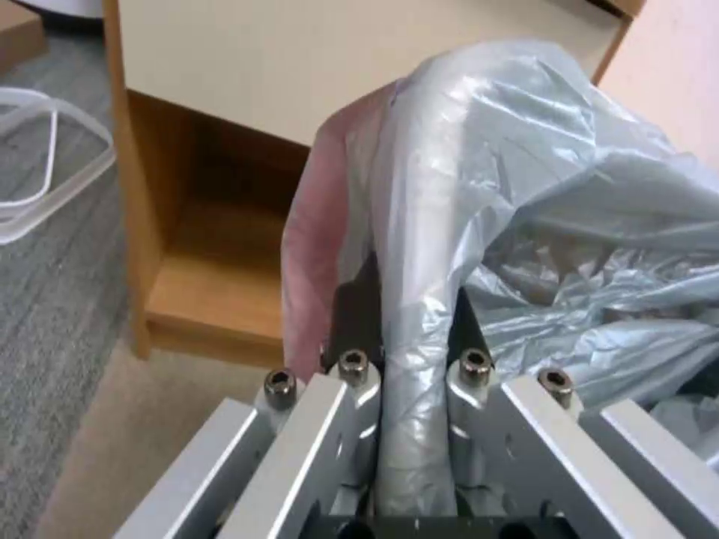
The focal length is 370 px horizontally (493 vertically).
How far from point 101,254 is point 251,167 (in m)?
0.247

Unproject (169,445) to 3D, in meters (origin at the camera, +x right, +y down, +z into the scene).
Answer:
(-0.214, 0.149, 0.409)

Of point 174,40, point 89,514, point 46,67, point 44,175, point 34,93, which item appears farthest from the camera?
point 46,67

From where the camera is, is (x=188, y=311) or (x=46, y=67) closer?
(x=188, y=311)

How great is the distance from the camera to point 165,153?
41.2 centimetres

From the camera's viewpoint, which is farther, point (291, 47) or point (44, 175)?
point (44, 175)

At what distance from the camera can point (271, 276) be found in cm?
51.1

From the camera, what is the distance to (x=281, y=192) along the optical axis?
0.632 metres

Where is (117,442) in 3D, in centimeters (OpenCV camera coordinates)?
(-26.3, 14.2, 39.4)

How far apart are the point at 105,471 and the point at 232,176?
1.201 ft

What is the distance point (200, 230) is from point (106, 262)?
0.441ft

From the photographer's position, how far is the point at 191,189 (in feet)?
1.853

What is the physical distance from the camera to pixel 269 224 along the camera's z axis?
574mm

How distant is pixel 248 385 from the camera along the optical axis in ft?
1.565

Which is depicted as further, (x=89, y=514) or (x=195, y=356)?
(x=195, y=356)

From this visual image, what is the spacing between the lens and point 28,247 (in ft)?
1.600

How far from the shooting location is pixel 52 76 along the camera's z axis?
0.702m

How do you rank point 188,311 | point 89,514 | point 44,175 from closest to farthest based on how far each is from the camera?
1. point 89,514
2. point 188,311
3. point 44,175

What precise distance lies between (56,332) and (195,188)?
0.747 ft

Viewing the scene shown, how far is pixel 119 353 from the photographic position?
1.470ft

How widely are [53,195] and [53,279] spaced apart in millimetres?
114

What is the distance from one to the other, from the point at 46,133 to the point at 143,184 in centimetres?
42.4

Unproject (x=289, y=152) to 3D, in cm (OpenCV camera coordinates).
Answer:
(-12.9, -16.0, 67.1)
